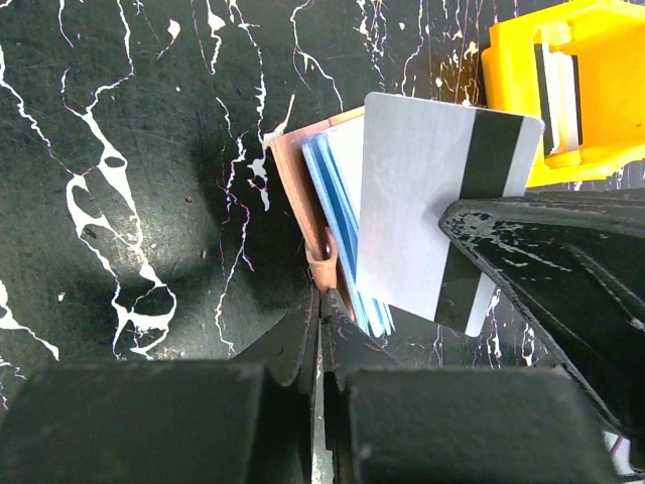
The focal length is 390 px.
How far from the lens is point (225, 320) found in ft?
0.631

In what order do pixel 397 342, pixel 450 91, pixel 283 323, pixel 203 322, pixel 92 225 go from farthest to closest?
pixel 450 91 > pixel 397 342 > pixel 203 322 > pixel 92 225 > pixel 283 323

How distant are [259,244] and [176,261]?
0.042 meters

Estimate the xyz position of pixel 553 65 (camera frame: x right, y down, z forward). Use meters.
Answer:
(0.199, -0.156, 0.336)

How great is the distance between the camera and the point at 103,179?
158 millimetres

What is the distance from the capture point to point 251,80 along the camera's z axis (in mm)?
196

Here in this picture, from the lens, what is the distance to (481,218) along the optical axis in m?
0.119

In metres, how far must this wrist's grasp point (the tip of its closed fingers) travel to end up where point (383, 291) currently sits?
0.028

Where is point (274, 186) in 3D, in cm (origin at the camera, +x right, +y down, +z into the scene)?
(-2.6, -3.1, 20.6)

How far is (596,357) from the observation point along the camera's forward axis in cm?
11.4

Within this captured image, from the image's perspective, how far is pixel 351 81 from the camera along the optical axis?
0.770 feet

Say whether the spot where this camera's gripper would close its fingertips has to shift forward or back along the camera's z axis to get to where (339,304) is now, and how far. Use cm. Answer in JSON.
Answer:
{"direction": "back", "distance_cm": 2.6}

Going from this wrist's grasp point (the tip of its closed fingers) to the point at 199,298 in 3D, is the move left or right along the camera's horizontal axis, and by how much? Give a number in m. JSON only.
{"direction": "left", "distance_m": 0.057}

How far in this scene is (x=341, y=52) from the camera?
0.229 m

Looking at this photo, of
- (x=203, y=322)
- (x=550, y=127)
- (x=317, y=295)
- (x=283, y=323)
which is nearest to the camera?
(x=283, y=323)

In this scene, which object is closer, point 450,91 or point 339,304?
point 339,304

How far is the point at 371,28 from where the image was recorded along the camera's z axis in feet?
0.796

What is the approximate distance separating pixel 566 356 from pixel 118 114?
18.5cm

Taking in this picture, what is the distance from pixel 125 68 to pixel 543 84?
0.317 m

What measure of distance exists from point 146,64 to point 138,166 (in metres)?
0.044

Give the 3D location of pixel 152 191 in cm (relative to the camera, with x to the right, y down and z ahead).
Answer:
(-7.4, -2.4, 17.0)

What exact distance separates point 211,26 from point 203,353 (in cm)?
15.4

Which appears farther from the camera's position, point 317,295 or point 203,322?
point 203,322

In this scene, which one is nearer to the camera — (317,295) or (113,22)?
(317,295)

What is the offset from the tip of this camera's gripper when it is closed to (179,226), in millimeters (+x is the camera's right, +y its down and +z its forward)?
(-63, -28, 28)

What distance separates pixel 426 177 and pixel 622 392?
0.276ft

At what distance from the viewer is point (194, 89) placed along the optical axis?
179mm
